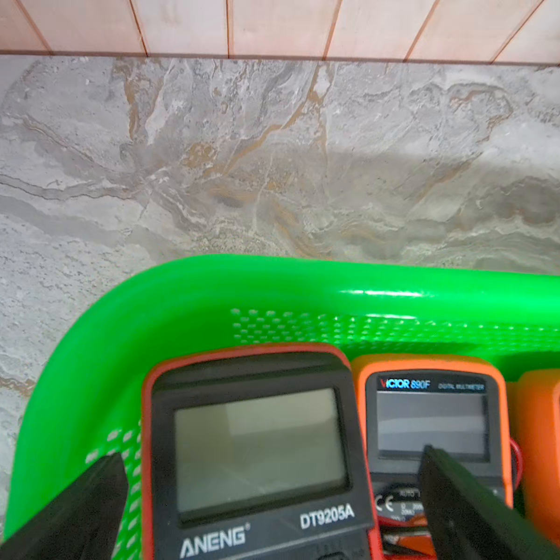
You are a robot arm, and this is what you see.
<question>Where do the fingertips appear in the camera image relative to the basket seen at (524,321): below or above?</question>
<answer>below</answer>
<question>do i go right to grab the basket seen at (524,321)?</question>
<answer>yes</answer>
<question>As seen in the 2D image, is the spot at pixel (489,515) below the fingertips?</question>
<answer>yes</answer>
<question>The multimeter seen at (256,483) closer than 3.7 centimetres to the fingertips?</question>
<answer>yes</answer>
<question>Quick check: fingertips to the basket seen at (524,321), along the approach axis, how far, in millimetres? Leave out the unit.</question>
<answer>46</answer>
